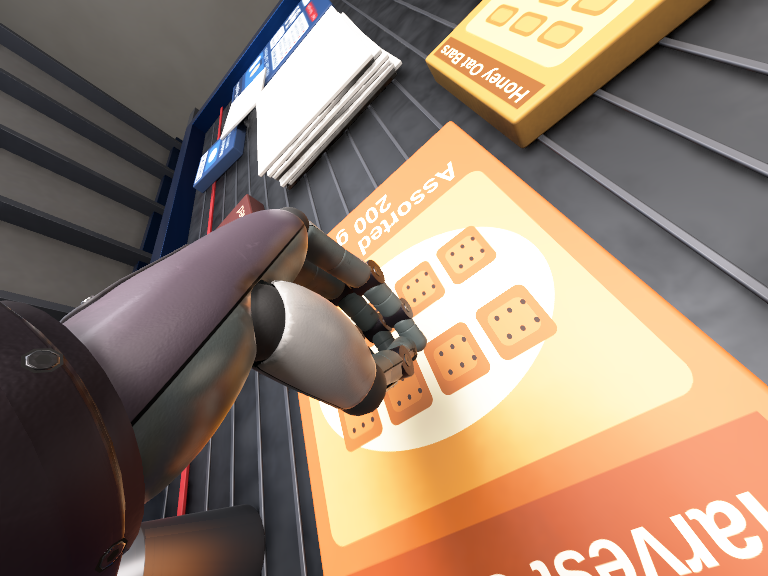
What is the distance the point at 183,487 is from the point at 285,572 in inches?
10.72

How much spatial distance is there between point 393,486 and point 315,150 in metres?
0.63

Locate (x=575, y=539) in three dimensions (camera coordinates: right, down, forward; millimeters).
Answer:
(112, 148, 175)

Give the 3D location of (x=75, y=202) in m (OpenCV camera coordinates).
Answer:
(-1.425, -0.395, 1.373)

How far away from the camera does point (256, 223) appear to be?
0.10 meters

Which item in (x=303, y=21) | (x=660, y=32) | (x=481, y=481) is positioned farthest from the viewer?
(x=303, y=21)

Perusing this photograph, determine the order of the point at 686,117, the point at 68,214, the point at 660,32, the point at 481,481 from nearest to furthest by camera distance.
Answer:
the point at 481,481 < the point at 686,117 < the point at 660,32 < the point at 68,214

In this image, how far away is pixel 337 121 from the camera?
0.62 m

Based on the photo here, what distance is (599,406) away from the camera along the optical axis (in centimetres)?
19.0

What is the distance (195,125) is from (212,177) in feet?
2.62

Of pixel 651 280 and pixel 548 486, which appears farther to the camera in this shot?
pixel 651 280

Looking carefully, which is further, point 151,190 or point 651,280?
point 151,190

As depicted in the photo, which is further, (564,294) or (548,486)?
(564,294)

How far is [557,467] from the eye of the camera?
191 millimetres

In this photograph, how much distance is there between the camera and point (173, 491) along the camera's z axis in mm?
540

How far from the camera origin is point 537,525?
0.613 ft

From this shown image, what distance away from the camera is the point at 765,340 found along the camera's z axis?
19.7cm

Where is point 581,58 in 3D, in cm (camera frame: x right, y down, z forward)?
(20.1, -23.4, 30.2)

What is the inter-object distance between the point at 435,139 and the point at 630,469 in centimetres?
37.1

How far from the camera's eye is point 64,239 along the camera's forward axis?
4.025ft

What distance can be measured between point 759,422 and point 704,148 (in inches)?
9.15

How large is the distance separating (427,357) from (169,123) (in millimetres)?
3425

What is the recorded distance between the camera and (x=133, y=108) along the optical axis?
2.50m
